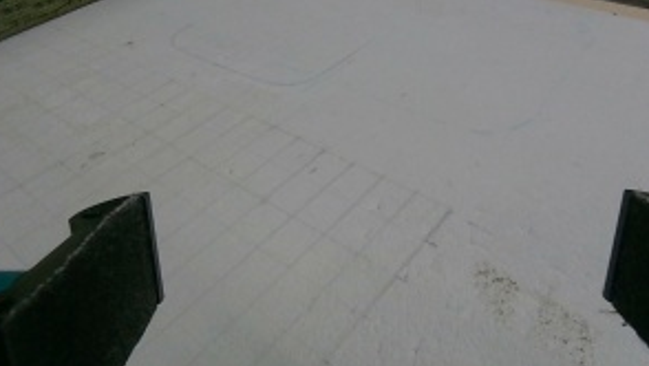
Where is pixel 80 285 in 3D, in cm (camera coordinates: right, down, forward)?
(-3.7, 1.6, 7.2)

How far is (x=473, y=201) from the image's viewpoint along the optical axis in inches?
9.04

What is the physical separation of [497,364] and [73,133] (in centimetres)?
26.6

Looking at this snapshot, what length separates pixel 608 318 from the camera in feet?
0.59

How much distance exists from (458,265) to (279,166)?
108 millimetres

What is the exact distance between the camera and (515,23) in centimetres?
36.7

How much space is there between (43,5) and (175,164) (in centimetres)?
26.2

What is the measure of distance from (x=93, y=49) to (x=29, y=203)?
6.90 inches

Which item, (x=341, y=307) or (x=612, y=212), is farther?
(x=612, y=212)

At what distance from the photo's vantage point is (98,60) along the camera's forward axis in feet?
1.20

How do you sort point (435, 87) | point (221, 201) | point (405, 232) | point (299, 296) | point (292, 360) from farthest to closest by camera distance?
point (435, 87), point (221, 201), point (405, 232), point (299, 296), point (292, 360)

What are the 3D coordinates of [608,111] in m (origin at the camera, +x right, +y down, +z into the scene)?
(0.165, -0.042, 0.276)

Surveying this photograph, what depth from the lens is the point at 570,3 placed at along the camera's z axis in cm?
38.9

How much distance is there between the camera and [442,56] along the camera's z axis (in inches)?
13.22

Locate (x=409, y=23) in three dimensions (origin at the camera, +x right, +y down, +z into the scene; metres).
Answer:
(0.067, -0.126, 0.379)

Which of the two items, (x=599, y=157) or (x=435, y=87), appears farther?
(x=435, y=87)

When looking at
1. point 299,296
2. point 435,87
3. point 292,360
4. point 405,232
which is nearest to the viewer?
point 292,360

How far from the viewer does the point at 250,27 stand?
39.0 centimetres

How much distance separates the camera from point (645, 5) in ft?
6.02

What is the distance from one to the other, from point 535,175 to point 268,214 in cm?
13.5

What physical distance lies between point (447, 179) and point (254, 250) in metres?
0.10

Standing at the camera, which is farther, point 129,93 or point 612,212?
point 129,93

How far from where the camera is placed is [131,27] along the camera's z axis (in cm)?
40.4
